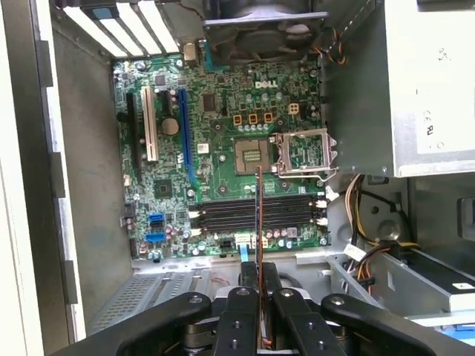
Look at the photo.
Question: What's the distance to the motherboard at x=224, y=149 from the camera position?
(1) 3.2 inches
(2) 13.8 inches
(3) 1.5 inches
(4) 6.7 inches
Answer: (2) 13.8 inches

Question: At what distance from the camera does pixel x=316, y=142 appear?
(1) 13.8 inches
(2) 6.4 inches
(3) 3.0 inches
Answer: (1) 13.8 inches

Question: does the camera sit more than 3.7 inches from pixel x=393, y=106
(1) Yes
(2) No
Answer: (1) Yes

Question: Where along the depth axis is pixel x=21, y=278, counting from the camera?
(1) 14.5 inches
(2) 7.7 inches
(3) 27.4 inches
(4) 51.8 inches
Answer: (1) 14.5 inches

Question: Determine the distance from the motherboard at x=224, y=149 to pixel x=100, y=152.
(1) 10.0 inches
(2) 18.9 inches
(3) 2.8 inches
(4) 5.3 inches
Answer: (4) 5.3 inches

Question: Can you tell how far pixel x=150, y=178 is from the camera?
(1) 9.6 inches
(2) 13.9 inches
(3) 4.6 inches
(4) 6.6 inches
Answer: (2) 13.9 inches

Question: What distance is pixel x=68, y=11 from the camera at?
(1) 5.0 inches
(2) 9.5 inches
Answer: (2) 9.5 inches

